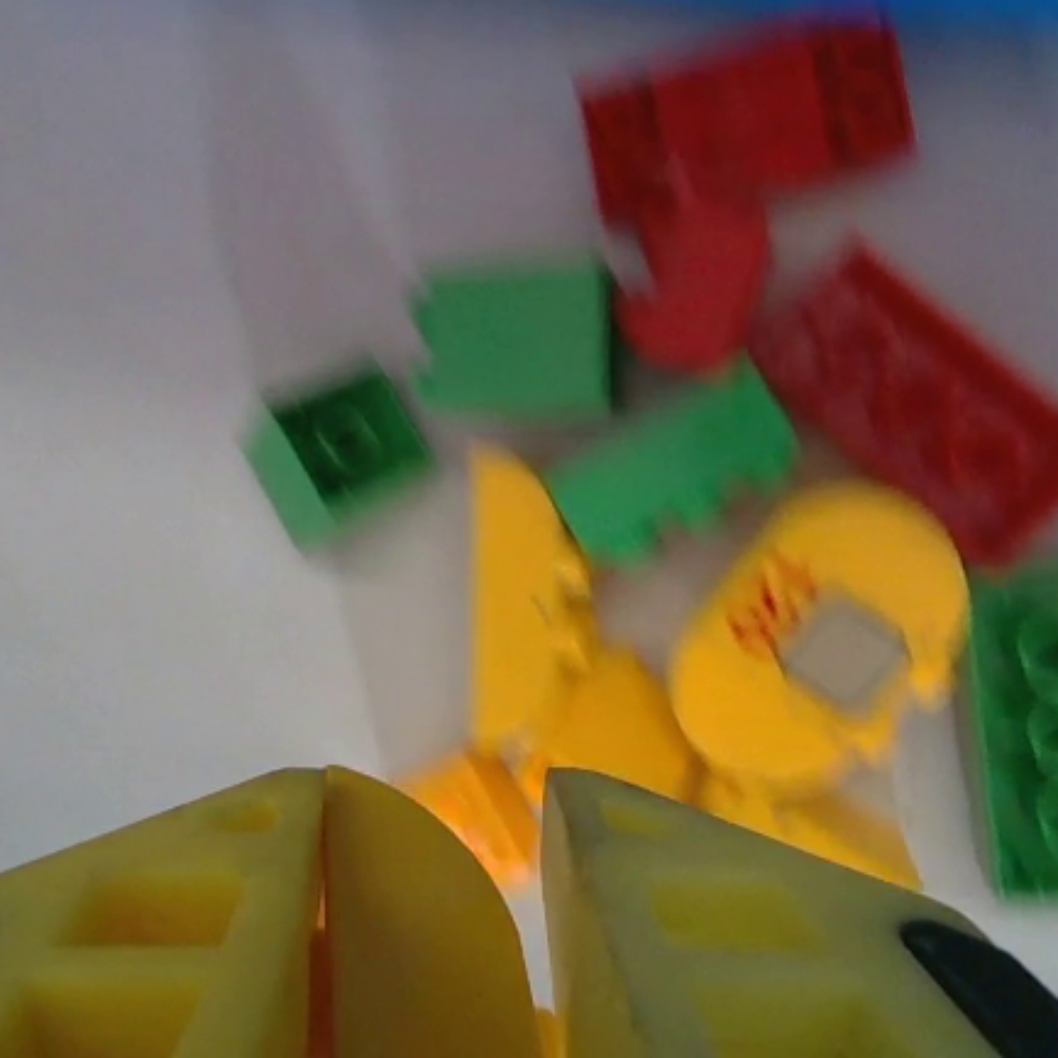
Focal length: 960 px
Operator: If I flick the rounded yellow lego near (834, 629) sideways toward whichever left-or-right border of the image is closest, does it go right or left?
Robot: right
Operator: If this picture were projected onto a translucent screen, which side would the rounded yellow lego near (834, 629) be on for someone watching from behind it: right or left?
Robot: left
